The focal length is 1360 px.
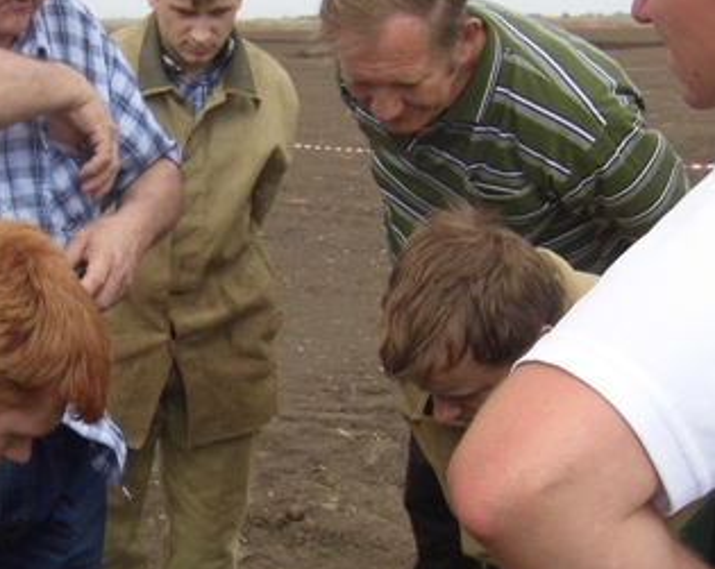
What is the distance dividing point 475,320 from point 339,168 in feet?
38.1

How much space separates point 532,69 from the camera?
11.4 feet

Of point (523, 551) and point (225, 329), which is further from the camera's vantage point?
point (225, 329)

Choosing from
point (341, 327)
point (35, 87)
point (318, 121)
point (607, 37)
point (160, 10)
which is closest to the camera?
point (35, 87)

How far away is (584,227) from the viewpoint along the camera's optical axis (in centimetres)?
363

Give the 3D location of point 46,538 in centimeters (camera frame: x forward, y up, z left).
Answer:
(274, -53, 64)

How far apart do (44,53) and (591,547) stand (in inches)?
79.8

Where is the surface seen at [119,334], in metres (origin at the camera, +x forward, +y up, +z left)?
(3.65, -0.13, 0.65)

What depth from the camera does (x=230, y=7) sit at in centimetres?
376

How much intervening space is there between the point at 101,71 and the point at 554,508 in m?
2.06

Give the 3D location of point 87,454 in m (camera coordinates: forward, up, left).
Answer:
(2.76, -0.35, 0.56)

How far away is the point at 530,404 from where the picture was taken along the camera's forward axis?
3.87ft

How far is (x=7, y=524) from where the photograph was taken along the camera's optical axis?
2628 mm

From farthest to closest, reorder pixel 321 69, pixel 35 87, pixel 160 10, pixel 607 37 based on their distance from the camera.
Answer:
pixel 607 37 > pixel 321 69 > pixel 160 10 > pixel 35 87

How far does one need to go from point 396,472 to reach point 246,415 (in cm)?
200

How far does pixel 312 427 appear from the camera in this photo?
6256 millimetres

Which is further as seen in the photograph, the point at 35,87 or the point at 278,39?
the point at 278,39

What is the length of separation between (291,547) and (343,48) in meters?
2.30

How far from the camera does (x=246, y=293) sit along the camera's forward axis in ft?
12.7

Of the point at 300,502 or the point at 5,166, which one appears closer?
the point at 5,166

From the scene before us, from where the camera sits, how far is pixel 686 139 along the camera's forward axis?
15273mm

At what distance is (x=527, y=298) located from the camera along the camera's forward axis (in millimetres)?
2664

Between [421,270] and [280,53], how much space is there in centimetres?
2719
